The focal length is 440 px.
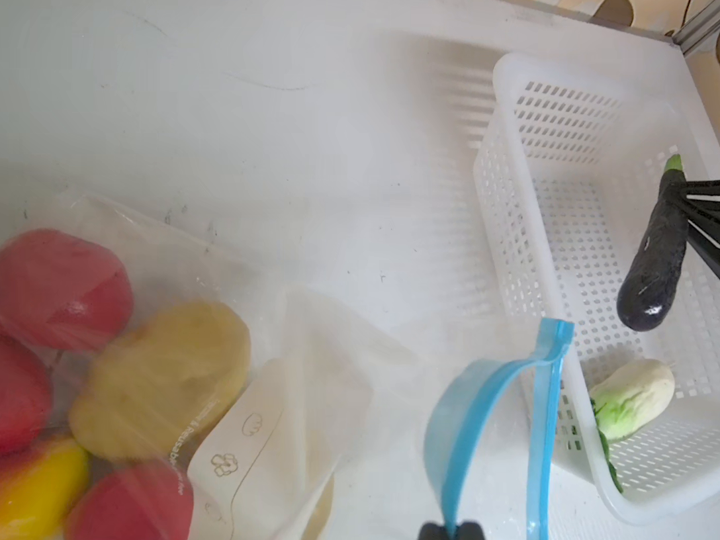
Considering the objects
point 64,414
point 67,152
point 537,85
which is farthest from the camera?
point 537,85

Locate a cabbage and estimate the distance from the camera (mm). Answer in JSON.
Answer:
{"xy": [636, 394], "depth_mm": 344}

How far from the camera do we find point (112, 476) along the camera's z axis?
24.3cm

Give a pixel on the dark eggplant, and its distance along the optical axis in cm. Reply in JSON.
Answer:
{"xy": [653, 265], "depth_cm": 29.4}

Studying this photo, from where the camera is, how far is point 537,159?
0.45m

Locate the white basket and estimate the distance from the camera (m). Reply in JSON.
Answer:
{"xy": [679, 463], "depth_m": 0.305}

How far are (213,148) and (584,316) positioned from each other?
36.4cm

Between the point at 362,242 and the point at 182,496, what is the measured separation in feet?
0.68

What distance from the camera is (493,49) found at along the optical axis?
1.670 ft

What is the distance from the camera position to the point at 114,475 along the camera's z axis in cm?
24.2

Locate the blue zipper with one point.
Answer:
(547,424)

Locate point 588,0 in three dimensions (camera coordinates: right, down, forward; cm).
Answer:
(33.9, -37.3, 61.8)

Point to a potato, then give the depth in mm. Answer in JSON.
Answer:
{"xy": [163, 381], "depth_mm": 257}

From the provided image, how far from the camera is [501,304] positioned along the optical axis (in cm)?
39.7

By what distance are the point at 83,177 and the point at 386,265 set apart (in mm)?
207

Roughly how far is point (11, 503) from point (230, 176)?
21.8 cm

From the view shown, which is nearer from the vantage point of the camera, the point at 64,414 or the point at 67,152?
the point at 64,414

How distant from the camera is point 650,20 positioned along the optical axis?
67.5 cm

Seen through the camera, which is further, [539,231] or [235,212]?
[235,212]

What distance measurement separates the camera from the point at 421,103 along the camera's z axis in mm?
444

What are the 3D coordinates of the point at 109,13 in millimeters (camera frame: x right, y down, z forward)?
(-173, -171, 373)

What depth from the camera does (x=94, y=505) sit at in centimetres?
22.9
